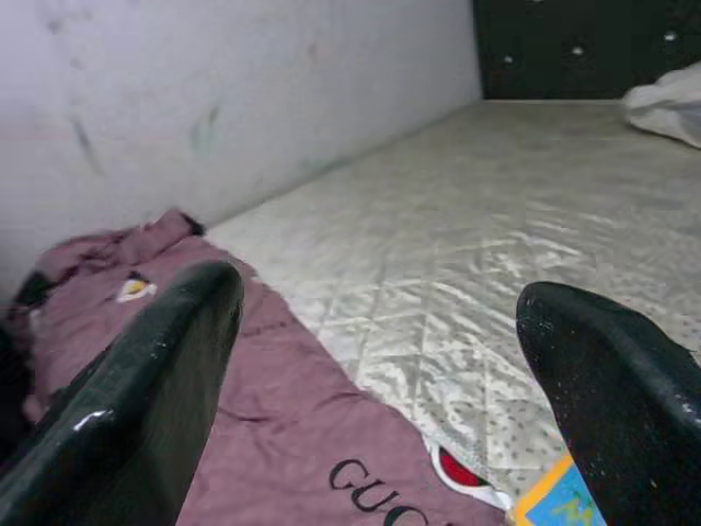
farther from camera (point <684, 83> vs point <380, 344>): Point <684, 83>.
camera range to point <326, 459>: 20.0 inches.
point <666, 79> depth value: 42.6 inches.
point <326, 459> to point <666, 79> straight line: 46.8 inches.
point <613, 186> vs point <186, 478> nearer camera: Point <186, 478>.
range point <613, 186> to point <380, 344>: 24.8 inches.
